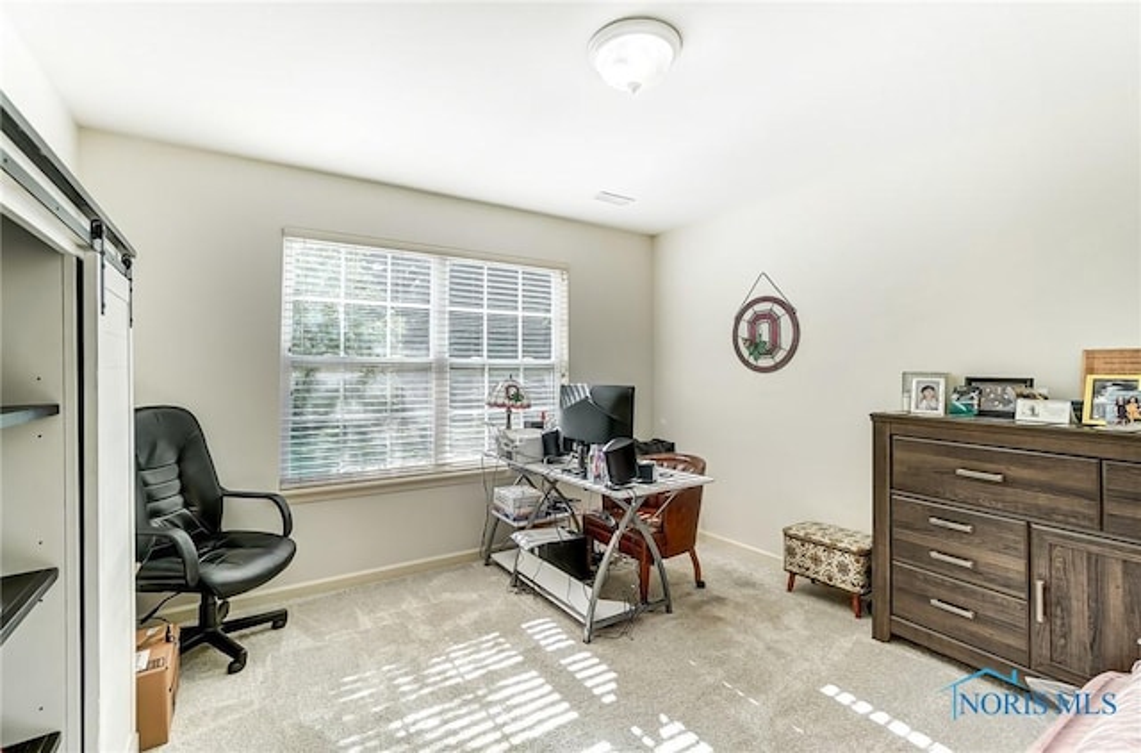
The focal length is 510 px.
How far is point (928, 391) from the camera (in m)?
2.745
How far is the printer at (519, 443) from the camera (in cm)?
321.5
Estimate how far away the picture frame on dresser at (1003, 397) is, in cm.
245.5
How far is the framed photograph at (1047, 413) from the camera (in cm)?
215.0
